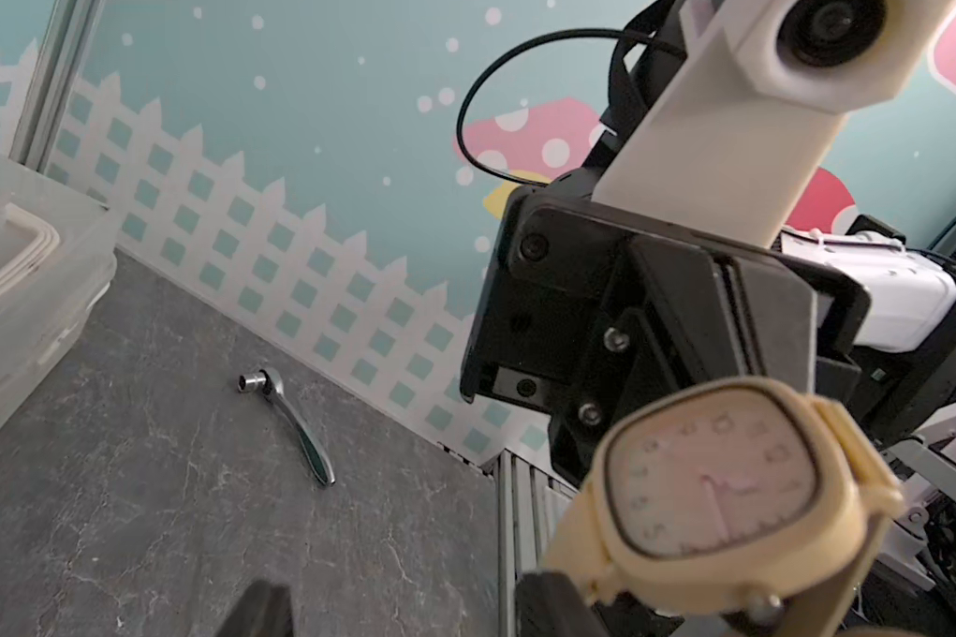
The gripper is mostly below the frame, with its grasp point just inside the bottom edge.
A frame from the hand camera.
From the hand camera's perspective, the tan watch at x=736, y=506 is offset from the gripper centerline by 1.6 cm up.
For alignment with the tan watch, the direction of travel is right.
